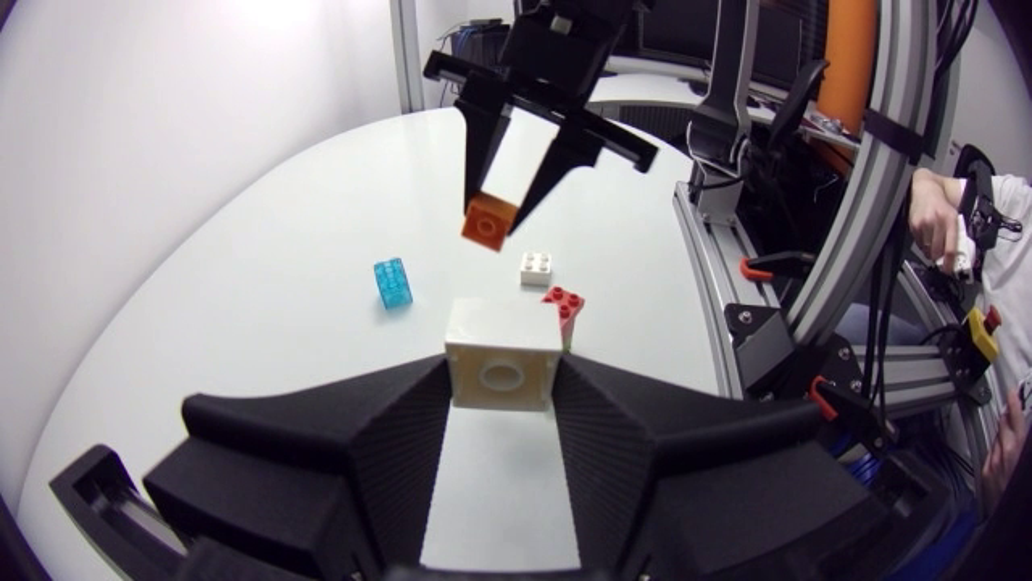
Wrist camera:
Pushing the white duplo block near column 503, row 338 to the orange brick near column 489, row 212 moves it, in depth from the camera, farther
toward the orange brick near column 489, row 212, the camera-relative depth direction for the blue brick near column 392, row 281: closer
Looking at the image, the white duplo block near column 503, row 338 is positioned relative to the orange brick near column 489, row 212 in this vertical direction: down.
